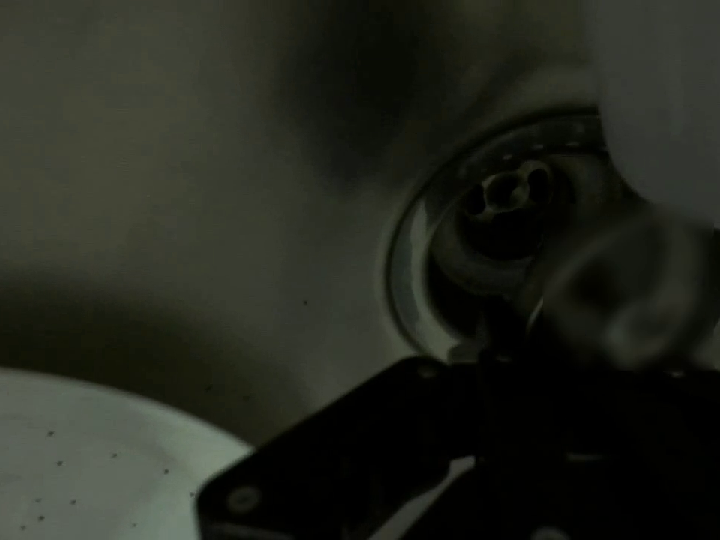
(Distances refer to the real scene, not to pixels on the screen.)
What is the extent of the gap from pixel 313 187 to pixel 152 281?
0.200 feet

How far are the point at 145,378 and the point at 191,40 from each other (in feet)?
0.399

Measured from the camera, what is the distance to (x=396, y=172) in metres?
0.161

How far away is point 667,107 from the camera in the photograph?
9.8 centimetres

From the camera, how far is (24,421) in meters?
0.194

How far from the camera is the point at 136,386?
8.17 inches

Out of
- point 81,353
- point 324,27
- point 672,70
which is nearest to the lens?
point 672,70

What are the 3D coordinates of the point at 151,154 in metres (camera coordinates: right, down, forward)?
(-0.056, -0.031, 0.154)

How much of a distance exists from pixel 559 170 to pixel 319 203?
0.245ft

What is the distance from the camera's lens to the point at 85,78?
142mm

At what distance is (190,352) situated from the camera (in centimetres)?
19.9

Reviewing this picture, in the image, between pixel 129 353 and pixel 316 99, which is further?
pixel 129 353

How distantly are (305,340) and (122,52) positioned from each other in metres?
0.105

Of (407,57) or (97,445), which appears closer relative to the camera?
(407,57)

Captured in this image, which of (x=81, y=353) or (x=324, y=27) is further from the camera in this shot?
(x=81, y=353)

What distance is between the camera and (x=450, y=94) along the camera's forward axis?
14.8cm

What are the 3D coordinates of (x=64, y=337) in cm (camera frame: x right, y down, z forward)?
(-9.7, 2.2, 19.1)

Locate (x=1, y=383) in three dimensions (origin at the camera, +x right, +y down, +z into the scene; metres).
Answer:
(-0.104, 0.033, 0.171)

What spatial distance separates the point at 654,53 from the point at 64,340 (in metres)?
0.190

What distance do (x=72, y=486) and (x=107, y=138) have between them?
143 mm

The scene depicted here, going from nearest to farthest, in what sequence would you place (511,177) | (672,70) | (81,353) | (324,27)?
1. (672,70)
2. (324,27)
3. (511,177)
4. (81,353)

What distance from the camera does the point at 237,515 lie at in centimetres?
8.3

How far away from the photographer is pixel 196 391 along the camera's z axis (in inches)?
8.31
